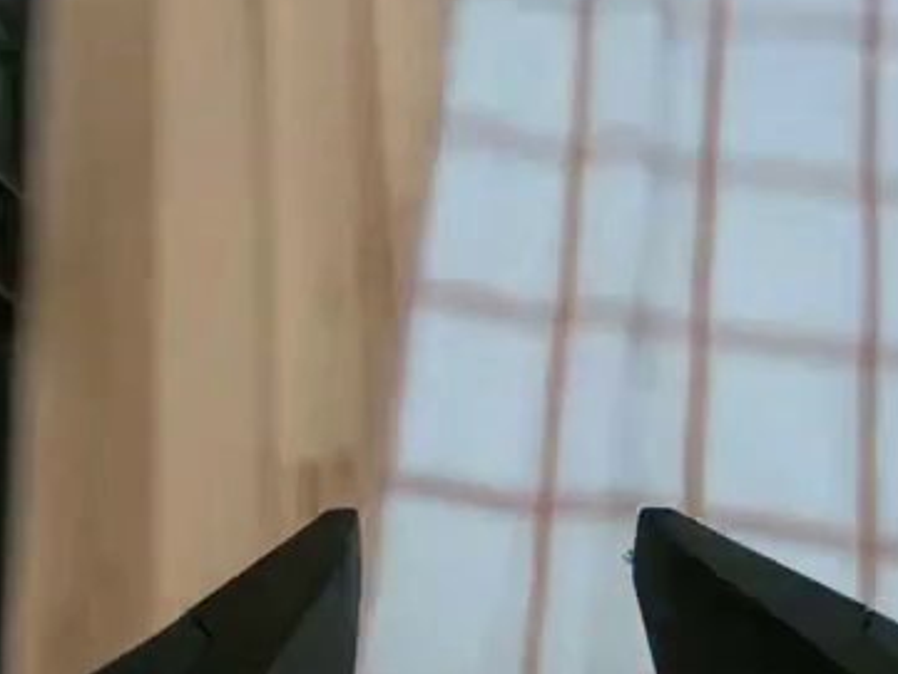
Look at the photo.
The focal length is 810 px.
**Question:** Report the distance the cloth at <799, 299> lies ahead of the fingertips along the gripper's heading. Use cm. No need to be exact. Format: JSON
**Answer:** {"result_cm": 18}

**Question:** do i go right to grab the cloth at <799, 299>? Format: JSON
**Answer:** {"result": true}

